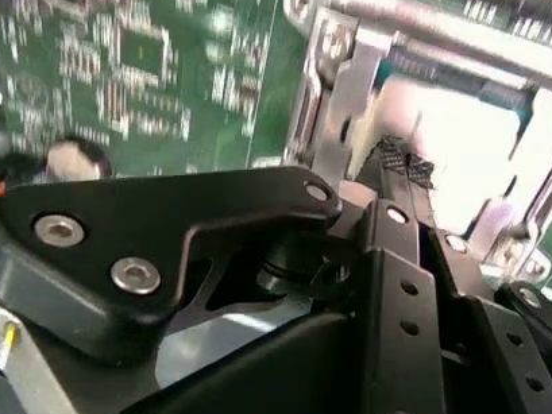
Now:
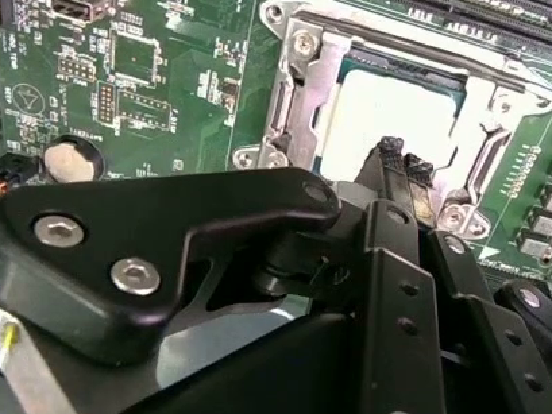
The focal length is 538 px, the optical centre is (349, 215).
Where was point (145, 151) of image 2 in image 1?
[156, 156]
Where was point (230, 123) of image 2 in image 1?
[248, 131]
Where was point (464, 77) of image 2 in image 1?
[532, 90]
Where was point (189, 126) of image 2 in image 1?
[203, 131]
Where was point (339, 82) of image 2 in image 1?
[375, 90]
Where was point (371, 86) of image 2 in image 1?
[415, 96]
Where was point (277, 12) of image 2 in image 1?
[303, 3]
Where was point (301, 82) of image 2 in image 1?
[330, 88]
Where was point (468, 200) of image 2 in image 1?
[527, 235]
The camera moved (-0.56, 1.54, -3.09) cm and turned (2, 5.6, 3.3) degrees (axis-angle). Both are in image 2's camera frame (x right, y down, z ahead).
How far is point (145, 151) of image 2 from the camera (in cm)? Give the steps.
In image 1: (156, 156)
Lens distortion: small
Corrected for the turn = (156, 156) rotated by (-2, -5.6, -3.3) degrees = (92, 186)
Disparity in x = 92 − 145 = -53 px
Pixels from centre = 92 − 349 = -257 px
Depth = (focal length × move right − pixels from centre × move ahead) / disparity = (538 × (-0.56) − (-257) × (-3.09)) / (-53) = (-301.28 − 794.13) / (-53) = -1095.41 / (-53) = 20.7 cm
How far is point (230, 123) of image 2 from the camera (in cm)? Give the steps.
In image 1: (248, 131)
Lens distortion: small
Corrected for the turn = (248, 131) rotated by (-2, -5.6, -3.3) degrees = (189, 156)
Disparity in x = 189 − 230 = -41 px
Pixels from centre = 189 − 349 = -160 px
Depth = (focal length × move right − pixels from centre × move ahead) / disparity = (538 × (-0.56) − (-160) × (-3.09)) / (-41) = (-301.28 − 494.4) / (-41) = -795.68 / (-41) = 19.4 cm
